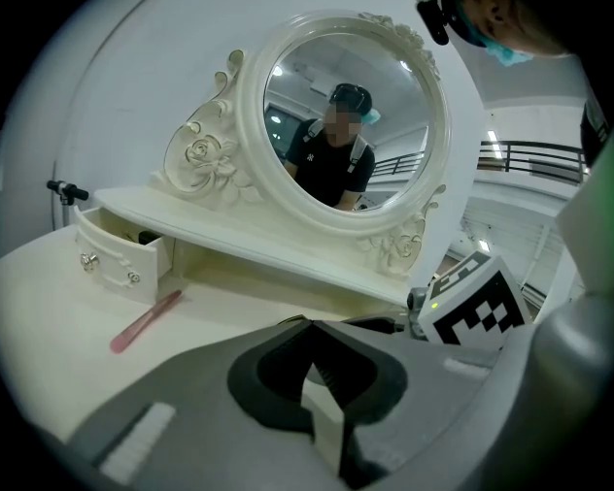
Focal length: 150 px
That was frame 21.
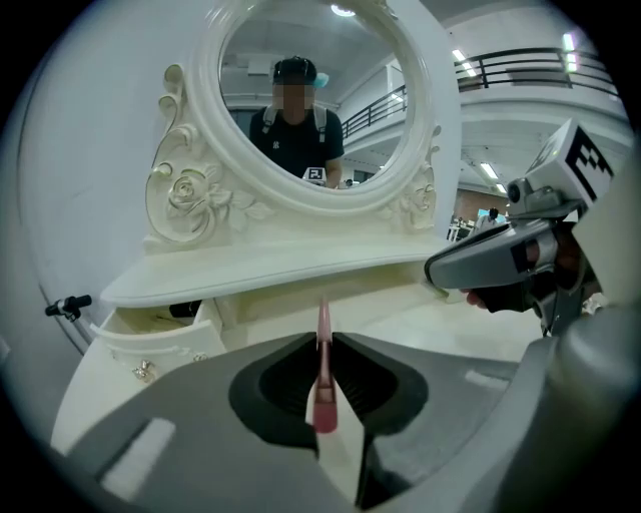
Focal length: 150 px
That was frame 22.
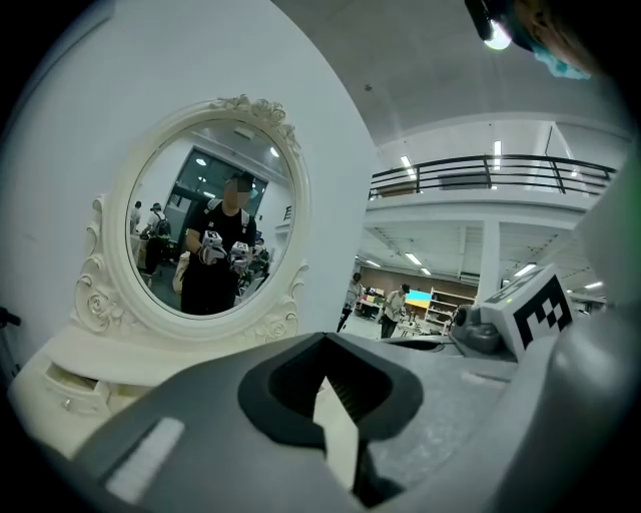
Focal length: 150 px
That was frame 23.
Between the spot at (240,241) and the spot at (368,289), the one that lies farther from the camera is the spot at (368,289).
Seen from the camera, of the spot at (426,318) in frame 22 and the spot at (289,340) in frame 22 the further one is the spot at (426,318) in frame 22.
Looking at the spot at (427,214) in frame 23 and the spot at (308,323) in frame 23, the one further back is the spot at (427,214) in frame 23.
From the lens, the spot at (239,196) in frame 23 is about 0.38 m away.
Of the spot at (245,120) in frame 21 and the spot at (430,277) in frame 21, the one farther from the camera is the spot at (430,277) in frame 21.
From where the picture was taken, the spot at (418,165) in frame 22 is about 0.30 m away.
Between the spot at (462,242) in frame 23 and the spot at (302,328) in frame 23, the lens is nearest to the spot at (302,328) in frame 23.
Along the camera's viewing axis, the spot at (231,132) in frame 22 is 0.16 m out.
